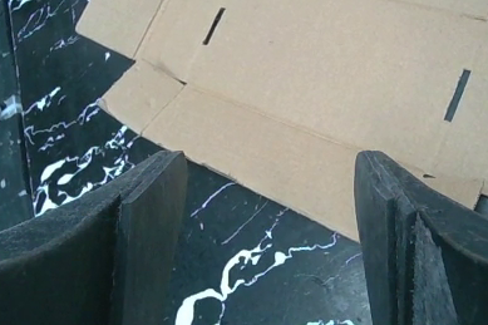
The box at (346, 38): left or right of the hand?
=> right
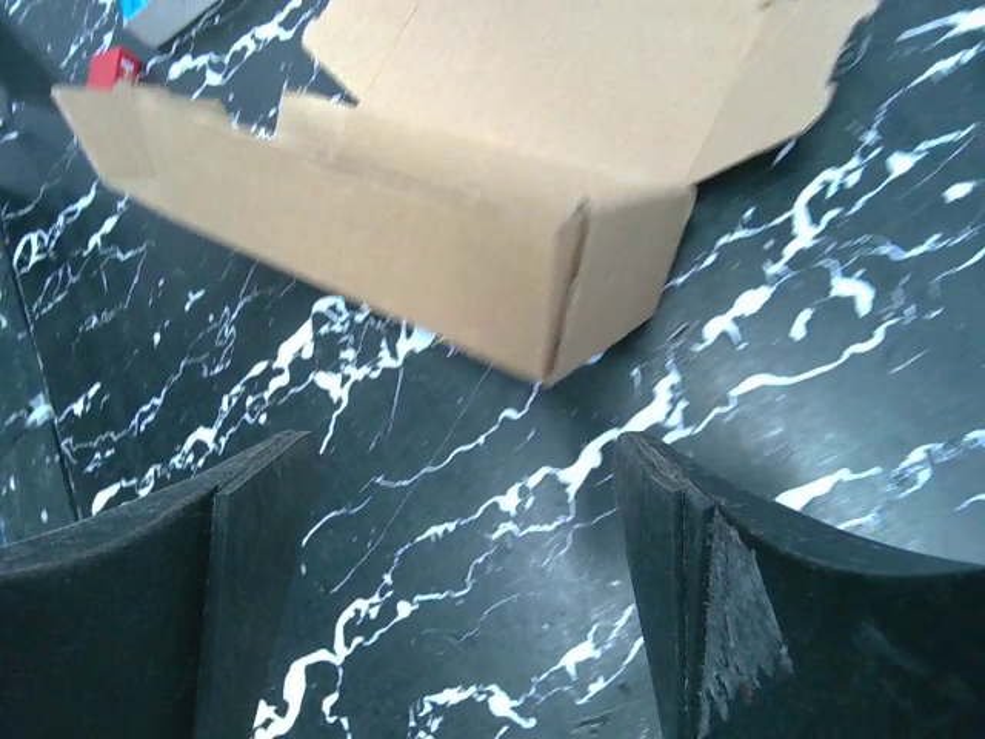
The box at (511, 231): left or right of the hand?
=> right
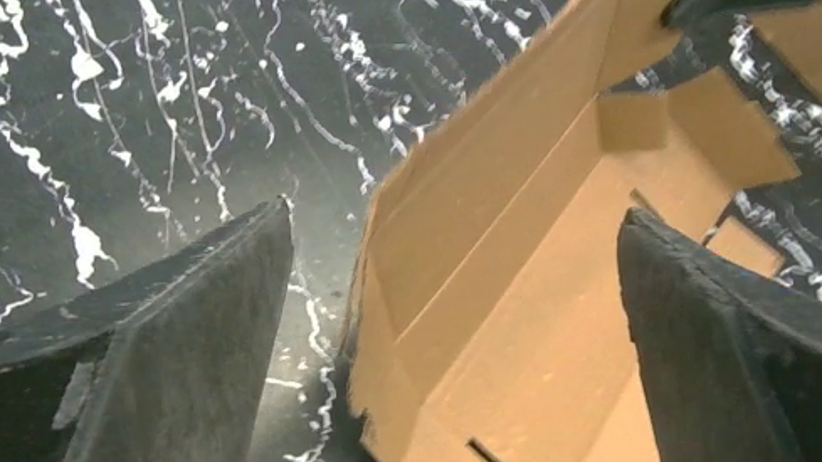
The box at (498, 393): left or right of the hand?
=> right
